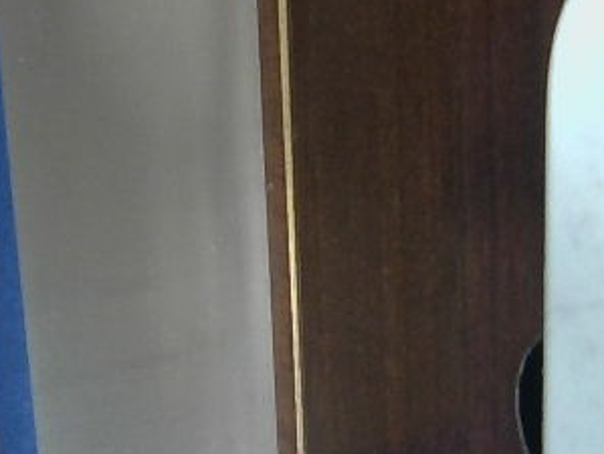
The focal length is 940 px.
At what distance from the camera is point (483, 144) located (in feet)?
0.634

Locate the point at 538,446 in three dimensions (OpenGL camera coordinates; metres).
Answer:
(0.042, -0.039, -0.179)

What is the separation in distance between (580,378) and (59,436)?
157 millimetres

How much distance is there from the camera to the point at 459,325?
8.24 inches

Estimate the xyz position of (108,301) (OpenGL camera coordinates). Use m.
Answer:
(-0.052, -0.020, -0.248)

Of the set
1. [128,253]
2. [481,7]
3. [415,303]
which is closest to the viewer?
[481,7]

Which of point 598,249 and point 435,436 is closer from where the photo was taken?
point 598,249

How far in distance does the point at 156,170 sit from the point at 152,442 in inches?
2.99

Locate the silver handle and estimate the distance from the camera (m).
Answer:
(600, 257), 0.129 m

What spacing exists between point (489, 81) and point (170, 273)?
0.353 ft

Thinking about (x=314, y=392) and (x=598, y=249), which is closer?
(x=598, y=249)

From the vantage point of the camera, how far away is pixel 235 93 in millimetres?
257

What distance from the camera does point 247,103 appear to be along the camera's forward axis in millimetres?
260

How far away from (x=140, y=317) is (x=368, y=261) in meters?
0.066

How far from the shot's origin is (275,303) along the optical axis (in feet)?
0.894

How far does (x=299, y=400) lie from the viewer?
26.9cm

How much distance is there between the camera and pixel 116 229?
0.805ft

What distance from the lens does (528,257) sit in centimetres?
19.0
